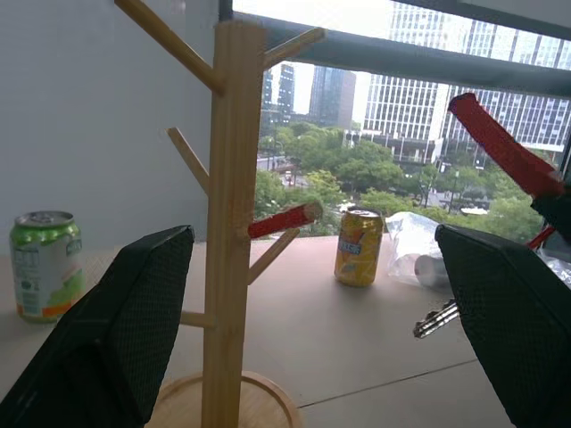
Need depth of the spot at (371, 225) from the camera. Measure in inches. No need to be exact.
Its depth is about 20 in.
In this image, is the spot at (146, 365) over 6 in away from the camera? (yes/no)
no
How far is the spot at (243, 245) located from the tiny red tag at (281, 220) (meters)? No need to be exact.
Around 0.04 m.
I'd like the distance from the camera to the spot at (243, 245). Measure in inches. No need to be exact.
About 8 in.
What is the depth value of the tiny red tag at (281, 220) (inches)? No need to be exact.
7 in.
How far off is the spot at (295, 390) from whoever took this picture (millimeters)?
318 mm.
